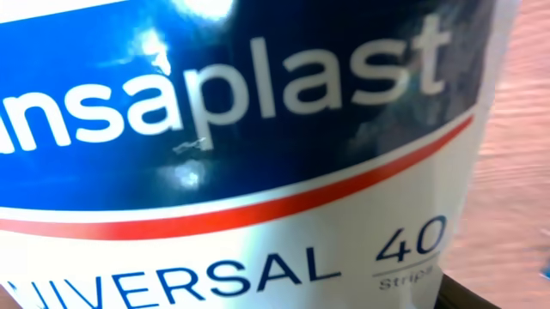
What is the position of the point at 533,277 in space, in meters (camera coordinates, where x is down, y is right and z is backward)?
(0.128, 0.269, -0.286)

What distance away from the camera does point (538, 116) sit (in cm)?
27.6

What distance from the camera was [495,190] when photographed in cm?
28.8

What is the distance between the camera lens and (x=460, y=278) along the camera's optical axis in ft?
0.99

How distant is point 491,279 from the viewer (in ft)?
0.97

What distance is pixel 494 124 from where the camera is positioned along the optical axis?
0.935ft

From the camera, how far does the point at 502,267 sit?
0.29 metres

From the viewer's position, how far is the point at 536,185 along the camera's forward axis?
0.918 ft

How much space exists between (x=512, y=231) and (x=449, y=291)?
12.36 inches

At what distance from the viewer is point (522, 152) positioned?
0.921 ft

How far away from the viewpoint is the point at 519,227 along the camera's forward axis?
0.28 m

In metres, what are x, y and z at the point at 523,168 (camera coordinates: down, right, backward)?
(0.016, 0.256, -0.281)

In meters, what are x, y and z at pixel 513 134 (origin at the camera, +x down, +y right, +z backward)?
(-0.019, 0.246, -0.281)
